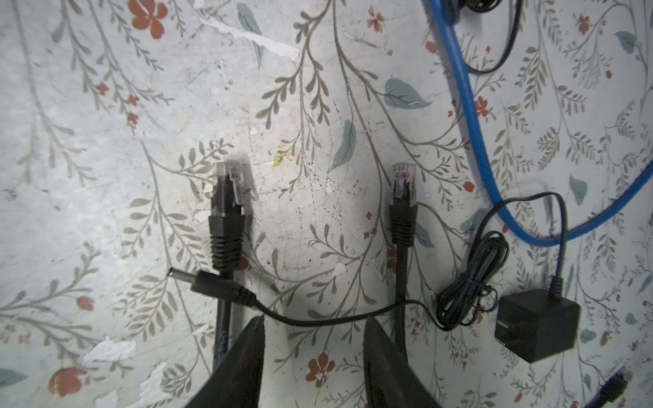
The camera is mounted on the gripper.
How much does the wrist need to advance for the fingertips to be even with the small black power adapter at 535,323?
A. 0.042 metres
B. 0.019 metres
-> A
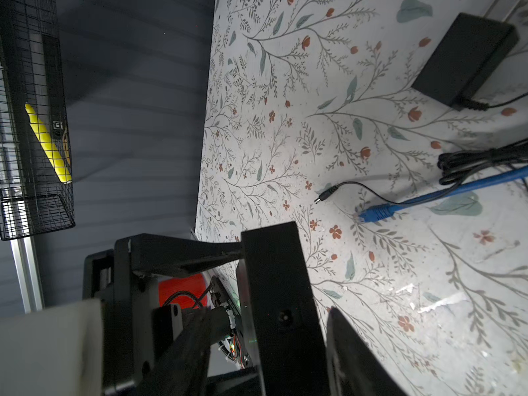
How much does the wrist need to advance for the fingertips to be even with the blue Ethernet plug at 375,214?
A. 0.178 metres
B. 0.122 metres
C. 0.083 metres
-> B
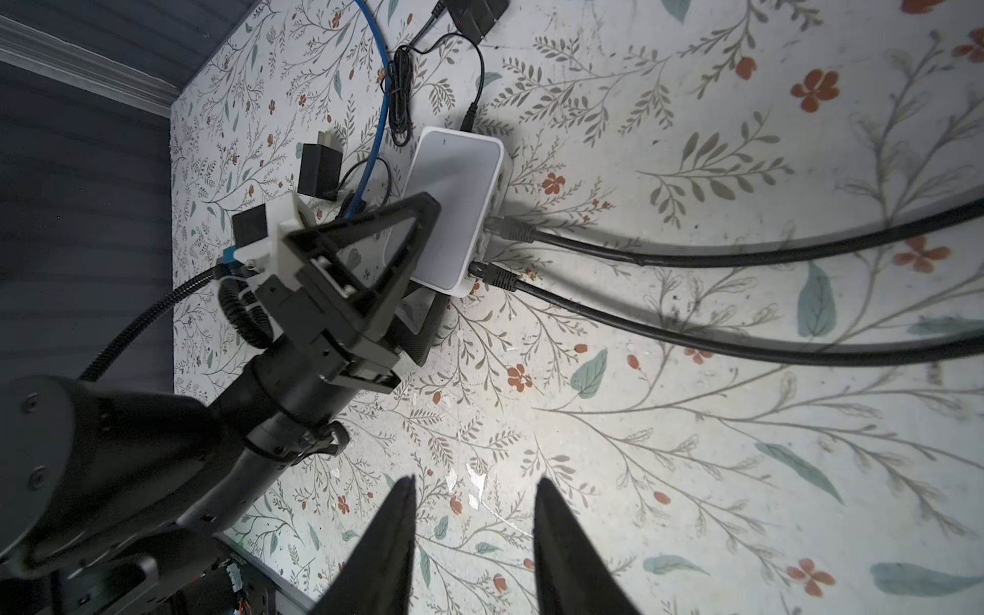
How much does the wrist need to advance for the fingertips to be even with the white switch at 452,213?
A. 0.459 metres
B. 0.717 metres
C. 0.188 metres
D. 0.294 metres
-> C
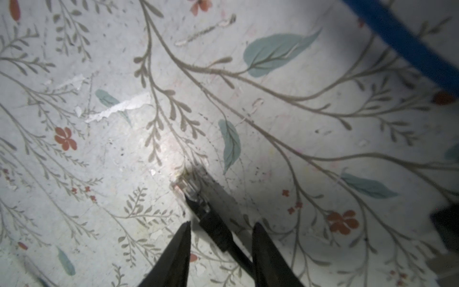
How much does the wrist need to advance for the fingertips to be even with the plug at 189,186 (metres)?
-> 0.010 metres
